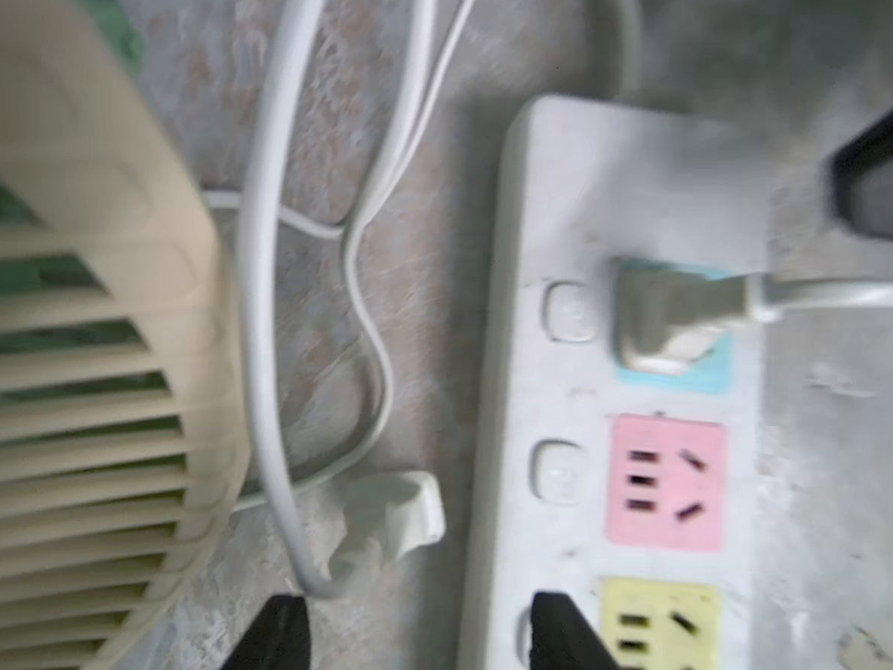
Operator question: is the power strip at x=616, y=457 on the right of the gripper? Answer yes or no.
yes
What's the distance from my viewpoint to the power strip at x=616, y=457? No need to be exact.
around 142 mm
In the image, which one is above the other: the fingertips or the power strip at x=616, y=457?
the power strip at x=616, y=457
